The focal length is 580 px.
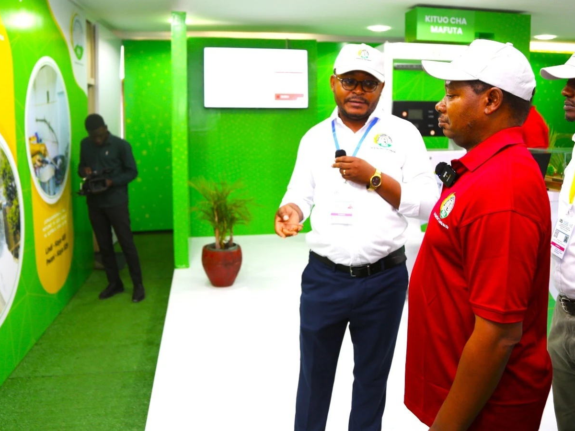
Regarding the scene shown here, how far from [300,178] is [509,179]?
1.28m

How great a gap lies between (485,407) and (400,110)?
14.7 feet

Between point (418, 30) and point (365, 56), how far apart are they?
3.86m

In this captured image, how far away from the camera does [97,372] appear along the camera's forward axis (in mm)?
3674

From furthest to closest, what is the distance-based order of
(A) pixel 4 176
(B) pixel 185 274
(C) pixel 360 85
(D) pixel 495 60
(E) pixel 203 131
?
(E) pixel 203 131, (B) pixel 185 274, (A) pixel 4 176, (C) pixel 360 85, (D) pixel 495 60

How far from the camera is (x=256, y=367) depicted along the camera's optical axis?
3.50 m

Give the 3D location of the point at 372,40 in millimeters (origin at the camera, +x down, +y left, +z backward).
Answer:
(-2410, -1174, -7998)

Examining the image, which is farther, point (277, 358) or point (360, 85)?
point (277, 358)

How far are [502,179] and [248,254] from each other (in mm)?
5457

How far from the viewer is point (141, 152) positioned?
7.85 m

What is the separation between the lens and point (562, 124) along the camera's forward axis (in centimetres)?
843

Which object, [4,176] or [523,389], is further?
[4,176]

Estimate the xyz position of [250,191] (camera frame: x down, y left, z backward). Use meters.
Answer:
(-0.32, 0.48, -7.63)

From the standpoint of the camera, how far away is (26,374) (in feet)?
11.9

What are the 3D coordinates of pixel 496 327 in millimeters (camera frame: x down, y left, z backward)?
(223, -417, -1153)

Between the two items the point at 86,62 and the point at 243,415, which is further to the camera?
the point at 86,62

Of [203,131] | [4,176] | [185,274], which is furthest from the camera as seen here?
[203,131]

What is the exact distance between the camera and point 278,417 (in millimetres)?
2907

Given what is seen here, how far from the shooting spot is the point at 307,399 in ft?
7.39

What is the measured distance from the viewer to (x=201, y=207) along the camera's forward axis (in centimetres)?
593

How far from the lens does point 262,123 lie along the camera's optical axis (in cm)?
751

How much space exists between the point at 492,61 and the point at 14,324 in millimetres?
3444

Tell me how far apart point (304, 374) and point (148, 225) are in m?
6.17
